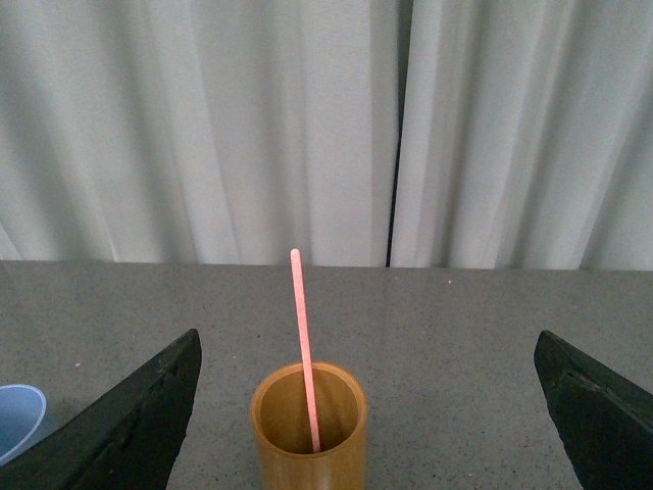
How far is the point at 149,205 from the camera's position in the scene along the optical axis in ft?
2.138

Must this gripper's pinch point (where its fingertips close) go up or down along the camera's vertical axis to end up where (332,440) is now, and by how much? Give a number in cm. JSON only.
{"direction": "down", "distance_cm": 13.7}

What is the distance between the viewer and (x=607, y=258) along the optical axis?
680 mm

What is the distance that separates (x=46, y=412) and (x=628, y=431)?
0.367 m

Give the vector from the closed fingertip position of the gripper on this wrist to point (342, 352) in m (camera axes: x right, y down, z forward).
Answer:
(0.011, 0.104, 0.403)

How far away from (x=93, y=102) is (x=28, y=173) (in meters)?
0.191

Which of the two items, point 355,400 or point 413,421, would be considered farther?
point 413,421

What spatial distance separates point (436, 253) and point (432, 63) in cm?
30.6

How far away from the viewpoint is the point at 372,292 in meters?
0.610

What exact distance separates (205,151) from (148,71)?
13.4cm

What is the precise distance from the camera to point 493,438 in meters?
0.396

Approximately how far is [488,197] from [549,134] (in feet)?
0.406

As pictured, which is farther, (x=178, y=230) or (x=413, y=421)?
(x=178, y=230)

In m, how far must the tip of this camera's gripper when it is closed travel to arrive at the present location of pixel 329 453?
0.179

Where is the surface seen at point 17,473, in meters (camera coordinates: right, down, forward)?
(-0.045, 0.033, 0.059)

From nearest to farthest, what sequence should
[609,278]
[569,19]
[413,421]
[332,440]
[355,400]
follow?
[355,400] → [332,440] → [413,421] → [569,19] → [609,278]

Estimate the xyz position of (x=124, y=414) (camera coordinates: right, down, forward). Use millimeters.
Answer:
(-35, 29, 70)

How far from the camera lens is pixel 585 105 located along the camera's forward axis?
55.3 cm

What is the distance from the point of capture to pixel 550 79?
537 millimetres

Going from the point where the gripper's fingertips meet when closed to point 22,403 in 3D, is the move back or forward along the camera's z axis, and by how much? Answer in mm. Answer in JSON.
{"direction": "forward", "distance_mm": 229}

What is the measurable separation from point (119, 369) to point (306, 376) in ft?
0.994

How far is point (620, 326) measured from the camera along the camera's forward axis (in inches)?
21.21

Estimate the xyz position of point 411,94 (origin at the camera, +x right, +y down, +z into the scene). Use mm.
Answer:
(114, -209, 542)

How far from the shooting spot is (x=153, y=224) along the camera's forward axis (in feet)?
2.199

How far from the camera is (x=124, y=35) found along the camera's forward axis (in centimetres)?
53.6

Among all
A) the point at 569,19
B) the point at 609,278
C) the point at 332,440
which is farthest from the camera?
the point at 609,278
